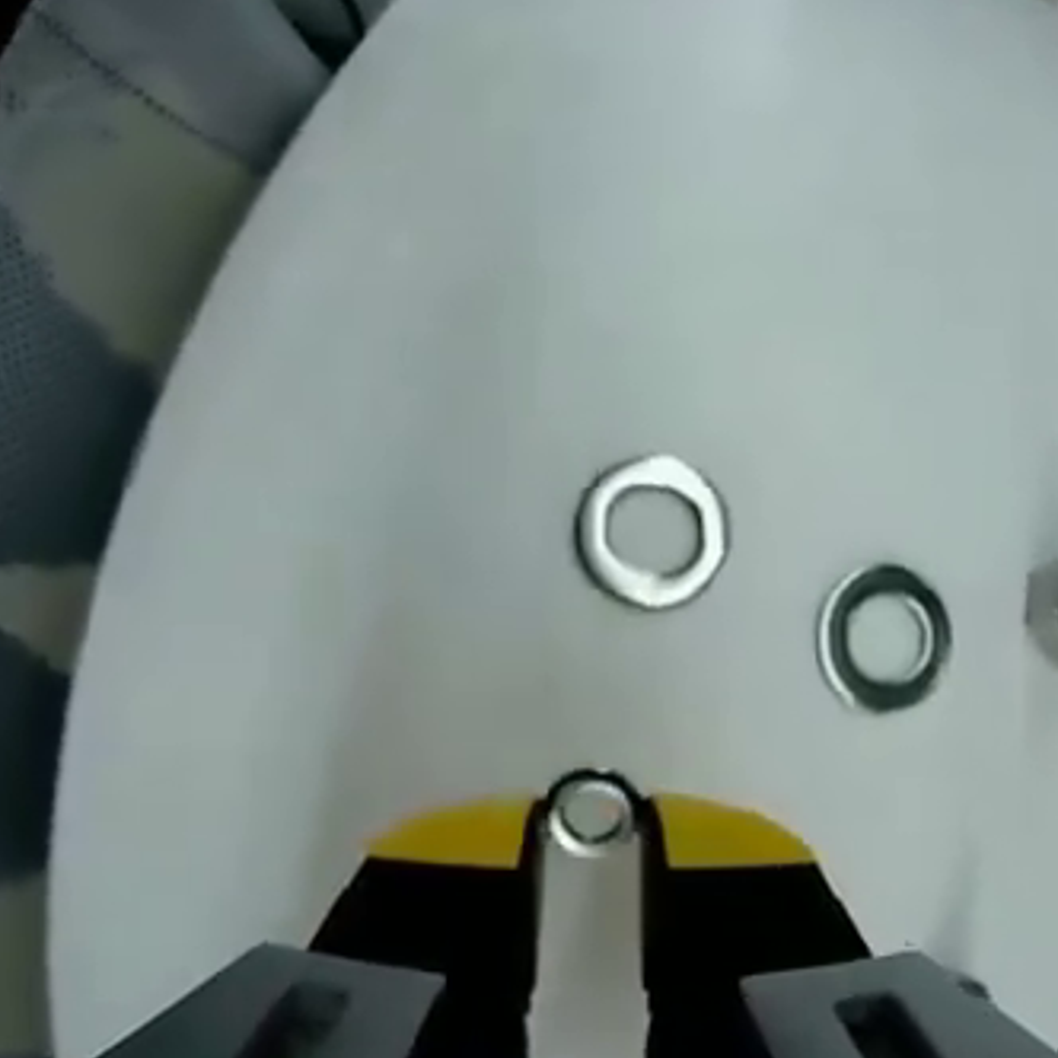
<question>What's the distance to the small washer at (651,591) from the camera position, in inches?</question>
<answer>approximately 5.9 in</answer>
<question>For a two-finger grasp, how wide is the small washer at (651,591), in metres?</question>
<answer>approximately 0.034 m</answer>
